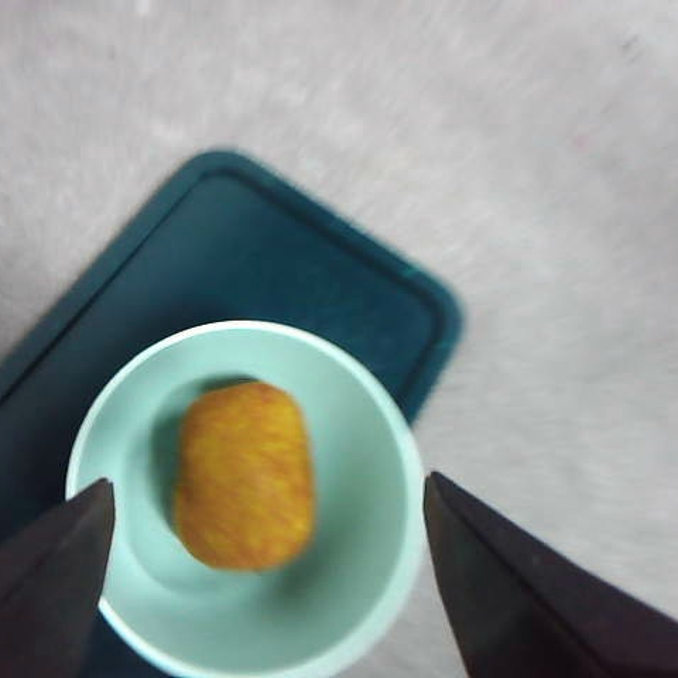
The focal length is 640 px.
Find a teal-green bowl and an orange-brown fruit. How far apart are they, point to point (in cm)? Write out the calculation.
Teal-green bowl: at (369, 564), depth ≈ 23.1 cm
Orange-brown fruit: at (243, 476), depth ≈ 23.1 cm
Offset in the image plane ≈ 5.5 cm
Depth offset = 23.1 - 23.1 = 0.0 cm
Total distance = √(offset in the image plane² + depth offset²) = √(5.5² + 0.0²) = 5.5 cm
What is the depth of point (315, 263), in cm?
32.2
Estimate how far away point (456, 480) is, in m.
0.295
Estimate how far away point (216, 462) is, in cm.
23.5
